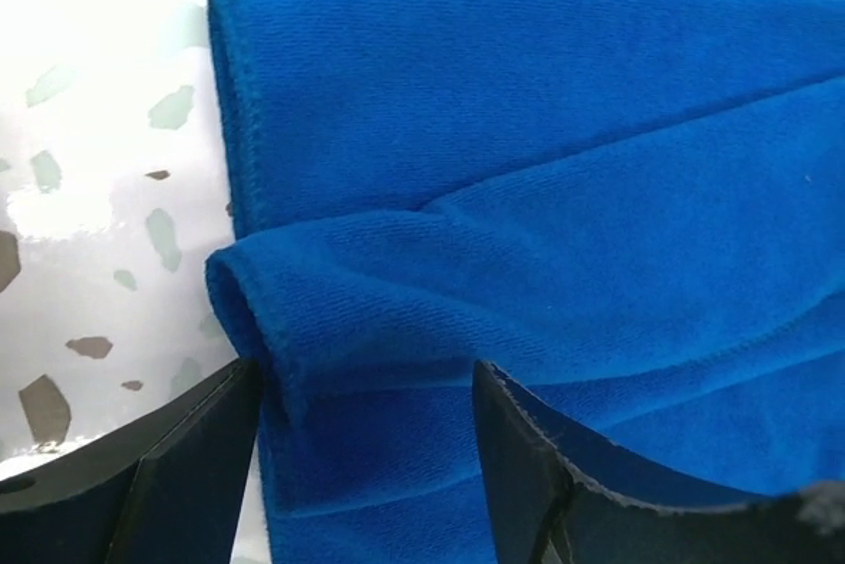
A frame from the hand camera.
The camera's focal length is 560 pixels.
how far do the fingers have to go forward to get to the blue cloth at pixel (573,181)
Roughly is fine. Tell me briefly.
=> 6 centimetres along the approach axis.
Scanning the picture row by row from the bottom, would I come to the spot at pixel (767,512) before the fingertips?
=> Yes.
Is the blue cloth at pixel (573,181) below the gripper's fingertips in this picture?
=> No.
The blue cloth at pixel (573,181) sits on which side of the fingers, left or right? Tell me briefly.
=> Should be right.
